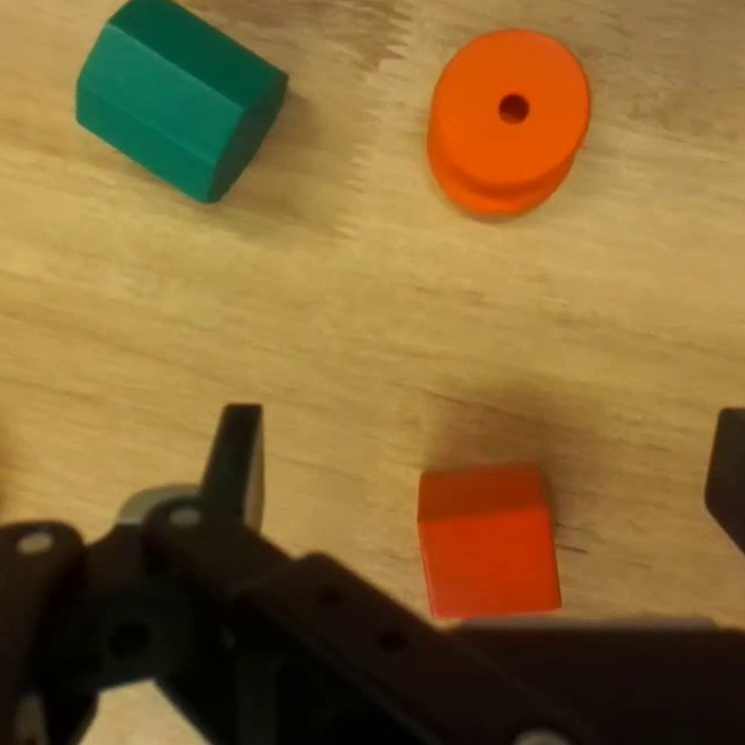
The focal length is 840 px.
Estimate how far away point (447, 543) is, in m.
0.21
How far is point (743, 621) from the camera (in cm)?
23.6
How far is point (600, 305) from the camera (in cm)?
22.5
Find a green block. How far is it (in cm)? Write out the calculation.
Location: (180, 92)
Opposite edges: (135, 159), (217, 31)
Size in pixels = sqrt((217 - 135)**2 + (159 - 31)**2) = 152 px
Real size ~ 3.6 cm
Distance = focal length * real size / size in pixels = 840 * 3.6 / 152 = 19.9 cm
